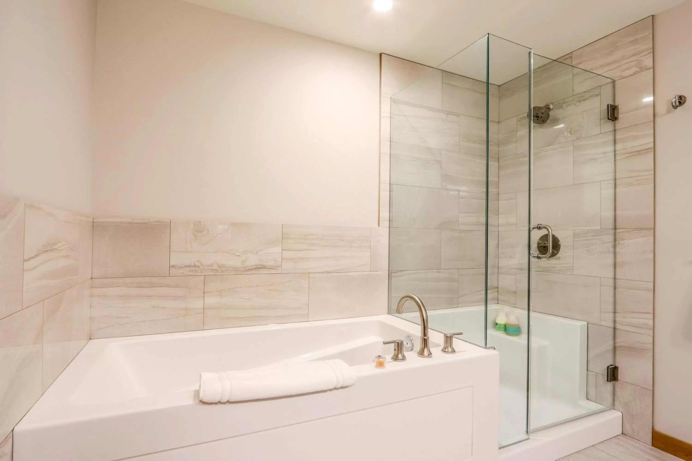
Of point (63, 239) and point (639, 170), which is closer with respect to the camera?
point (63, 239)

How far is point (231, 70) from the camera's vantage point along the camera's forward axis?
2070 millimetres

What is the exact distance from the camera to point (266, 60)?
2162 mm

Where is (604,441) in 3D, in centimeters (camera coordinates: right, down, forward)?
(150, 122, 206)

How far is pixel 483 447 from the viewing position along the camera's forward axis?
161cm

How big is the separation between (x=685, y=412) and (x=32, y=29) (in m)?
3.25

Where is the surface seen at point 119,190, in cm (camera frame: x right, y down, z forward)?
(-117, -21, 184)

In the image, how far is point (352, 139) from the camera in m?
2.39

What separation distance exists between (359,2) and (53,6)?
1384 mm

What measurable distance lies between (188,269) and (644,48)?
9.60 ft

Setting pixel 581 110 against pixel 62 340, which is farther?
pixel 581 110

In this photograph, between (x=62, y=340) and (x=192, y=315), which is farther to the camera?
(x=192, y=315)

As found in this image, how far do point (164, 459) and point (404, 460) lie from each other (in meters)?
0.89

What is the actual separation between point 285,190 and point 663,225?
219 cm

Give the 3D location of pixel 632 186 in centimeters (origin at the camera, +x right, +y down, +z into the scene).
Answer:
(173, -27, 215)

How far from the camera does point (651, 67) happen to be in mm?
2070

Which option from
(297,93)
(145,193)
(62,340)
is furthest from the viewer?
(297,93)

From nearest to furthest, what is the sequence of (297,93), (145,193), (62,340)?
1. (62,340)
2. (145,193)
3. (297,93)

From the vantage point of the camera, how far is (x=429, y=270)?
2203 millimetres

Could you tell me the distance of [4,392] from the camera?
2.86 feet

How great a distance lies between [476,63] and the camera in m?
1.81

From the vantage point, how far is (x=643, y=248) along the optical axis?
2.08 metres

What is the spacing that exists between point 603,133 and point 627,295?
1001 millimetres
